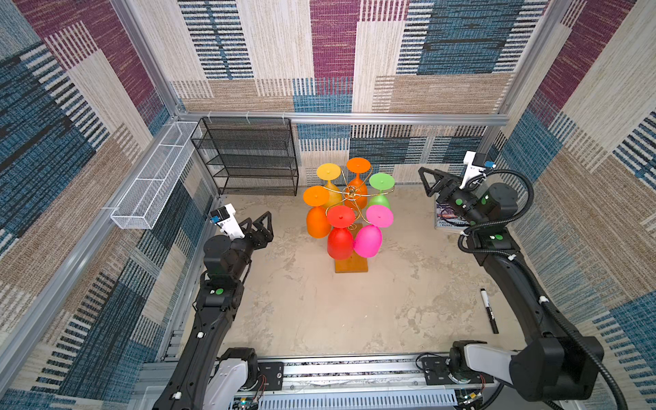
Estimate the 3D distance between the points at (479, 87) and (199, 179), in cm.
116.0
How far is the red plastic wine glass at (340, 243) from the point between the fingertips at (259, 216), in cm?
24.6
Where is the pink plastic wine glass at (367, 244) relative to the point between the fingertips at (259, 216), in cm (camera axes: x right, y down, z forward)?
31.6, 8.7, 4.1
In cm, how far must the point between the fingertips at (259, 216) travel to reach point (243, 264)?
16.3
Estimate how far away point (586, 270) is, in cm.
67.9
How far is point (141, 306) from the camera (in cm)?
77.7
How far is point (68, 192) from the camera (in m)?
0.56
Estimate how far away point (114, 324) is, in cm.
67.8
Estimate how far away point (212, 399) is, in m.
0.51
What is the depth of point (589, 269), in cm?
66.9
